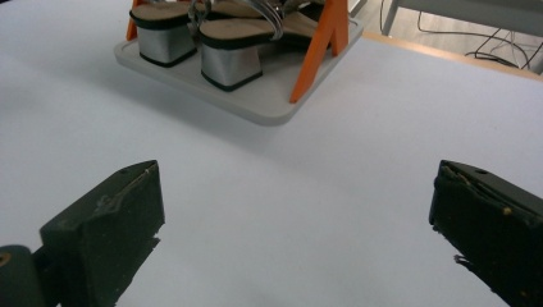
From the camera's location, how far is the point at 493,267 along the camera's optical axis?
0.222 ft

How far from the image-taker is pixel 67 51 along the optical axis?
0.35 m

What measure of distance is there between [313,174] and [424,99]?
16.8 cm

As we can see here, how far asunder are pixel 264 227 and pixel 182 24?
0.24 metres

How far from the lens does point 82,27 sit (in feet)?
1.29

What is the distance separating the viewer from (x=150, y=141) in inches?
9.82

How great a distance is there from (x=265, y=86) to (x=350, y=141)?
10.4 centimetres

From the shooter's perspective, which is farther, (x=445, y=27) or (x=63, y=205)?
(x=445, y=27)

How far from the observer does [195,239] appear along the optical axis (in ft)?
0.62

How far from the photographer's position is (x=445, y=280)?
0.18 meters

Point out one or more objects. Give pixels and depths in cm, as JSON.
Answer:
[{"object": "orange post", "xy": [324, 44], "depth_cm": 26.8}]

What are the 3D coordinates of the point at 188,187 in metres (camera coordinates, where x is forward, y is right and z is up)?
(0.217, -0.064, -0.027)

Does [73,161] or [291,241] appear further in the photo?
[73,161]

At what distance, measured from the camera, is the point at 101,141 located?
24.8 cm

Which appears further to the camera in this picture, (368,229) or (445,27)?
(445,27)

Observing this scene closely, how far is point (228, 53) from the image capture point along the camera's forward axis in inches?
10.19

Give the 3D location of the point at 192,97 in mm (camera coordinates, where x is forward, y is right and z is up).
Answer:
(291, -82, 58)

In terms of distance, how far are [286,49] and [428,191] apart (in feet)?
0.75
